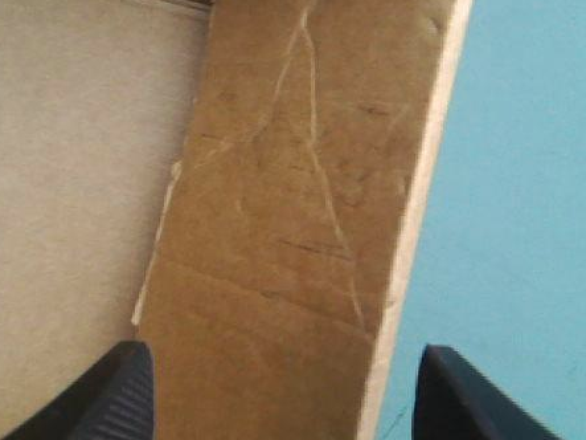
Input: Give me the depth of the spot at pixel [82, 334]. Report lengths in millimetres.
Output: That's 240 mm.
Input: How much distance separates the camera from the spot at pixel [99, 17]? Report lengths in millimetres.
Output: 244 mm, roughly.
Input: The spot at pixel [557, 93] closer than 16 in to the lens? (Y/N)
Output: Y
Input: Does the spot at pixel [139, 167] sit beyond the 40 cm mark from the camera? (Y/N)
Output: N
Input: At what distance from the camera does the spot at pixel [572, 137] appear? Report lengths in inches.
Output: I'd estimate 10.6 in.
